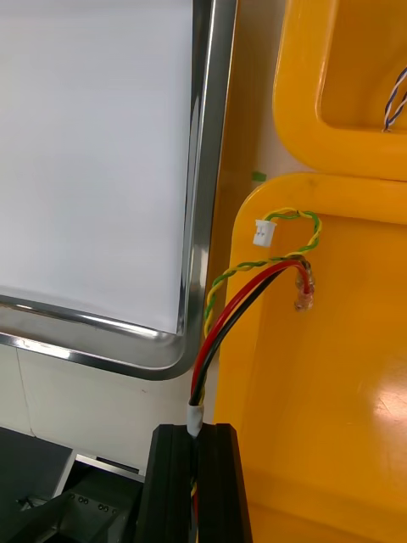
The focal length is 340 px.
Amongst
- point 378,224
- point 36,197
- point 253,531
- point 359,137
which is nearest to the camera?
point 359,137

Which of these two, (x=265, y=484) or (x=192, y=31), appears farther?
(x=265, y=484)

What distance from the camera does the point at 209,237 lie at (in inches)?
7.19

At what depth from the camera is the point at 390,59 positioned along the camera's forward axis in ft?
0.516

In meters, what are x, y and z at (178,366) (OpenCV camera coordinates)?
(-0.012, 0.062, 0.218)

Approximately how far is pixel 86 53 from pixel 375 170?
6.65 inches

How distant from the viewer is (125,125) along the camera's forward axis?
0.199m

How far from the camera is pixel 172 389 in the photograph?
271mm

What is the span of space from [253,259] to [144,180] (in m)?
0.101

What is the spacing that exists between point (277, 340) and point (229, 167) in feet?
0.387

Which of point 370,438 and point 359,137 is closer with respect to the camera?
point 359,137

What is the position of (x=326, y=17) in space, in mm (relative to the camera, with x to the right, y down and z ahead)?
(42, -82, 107)

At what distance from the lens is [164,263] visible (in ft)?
0.744

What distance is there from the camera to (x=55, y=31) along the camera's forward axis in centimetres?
18.8

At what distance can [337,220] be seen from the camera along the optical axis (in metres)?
0.190

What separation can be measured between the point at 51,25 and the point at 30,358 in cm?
25.4

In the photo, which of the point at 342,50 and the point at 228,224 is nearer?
the point at 342,50

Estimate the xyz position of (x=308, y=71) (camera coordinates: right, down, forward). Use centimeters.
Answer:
(3.8, -6.8, 11.3)

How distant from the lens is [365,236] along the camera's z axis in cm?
18.9

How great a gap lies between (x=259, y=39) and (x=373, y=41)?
5.4 cm

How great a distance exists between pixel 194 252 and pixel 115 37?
125mm

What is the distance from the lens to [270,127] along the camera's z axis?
0.600 feet

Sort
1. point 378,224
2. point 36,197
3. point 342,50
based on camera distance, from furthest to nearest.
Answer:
point 36,197, point 378,224, point 342,50
